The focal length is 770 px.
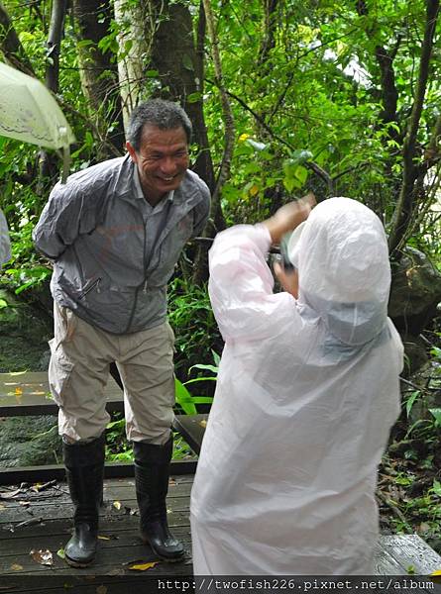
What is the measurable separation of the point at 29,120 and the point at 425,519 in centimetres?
304

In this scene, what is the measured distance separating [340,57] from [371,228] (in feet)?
13.5

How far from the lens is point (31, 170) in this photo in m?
6.68

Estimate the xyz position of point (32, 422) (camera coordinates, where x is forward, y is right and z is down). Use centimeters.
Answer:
(515, -126, 84)

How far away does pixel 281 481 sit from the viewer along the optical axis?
6.88 ft

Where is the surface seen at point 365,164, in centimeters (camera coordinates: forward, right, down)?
(550, 103, -94)

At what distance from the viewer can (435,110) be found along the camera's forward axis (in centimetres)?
611

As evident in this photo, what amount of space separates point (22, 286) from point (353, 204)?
444 cm

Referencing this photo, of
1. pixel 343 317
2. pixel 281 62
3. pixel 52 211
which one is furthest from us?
pixel 281 62

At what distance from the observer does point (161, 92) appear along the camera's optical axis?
5363 mm

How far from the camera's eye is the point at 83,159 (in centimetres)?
605

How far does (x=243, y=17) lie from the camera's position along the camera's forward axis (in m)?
5.95

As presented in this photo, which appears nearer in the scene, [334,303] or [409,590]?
[334,303]

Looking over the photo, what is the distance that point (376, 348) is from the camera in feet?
6.81

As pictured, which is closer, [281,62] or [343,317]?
[343,317]

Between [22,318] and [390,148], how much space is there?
3499 millimetres

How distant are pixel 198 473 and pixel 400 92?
6.15m

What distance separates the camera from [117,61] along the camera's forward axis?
5.92 metres

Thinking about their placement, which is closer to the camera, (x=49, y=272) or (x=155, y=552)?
(x=155, y=552)

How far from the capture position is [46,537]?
3.46 meters

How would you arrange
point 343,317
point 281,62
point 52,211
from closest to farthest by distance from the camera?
point 343,317 < point 52,211 < point 281,62

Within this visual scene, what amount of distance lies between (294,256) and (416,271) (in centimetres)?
407

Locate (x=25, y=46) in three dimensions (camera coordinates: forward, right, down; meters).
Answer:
(6.14, -1.55, -2.00)
